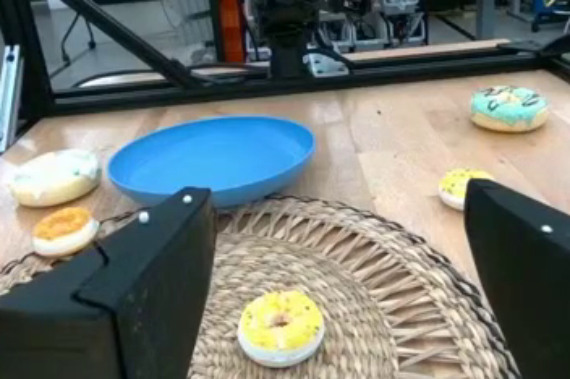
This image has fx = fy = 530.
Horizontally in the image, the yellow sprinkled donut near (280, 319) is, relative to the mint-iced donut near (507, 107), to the left.
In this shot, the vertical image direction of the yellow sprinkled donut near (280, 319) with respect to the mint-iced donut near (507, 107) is down.
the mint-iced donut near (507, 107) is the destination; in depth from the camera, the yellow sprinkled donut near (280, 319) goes farther
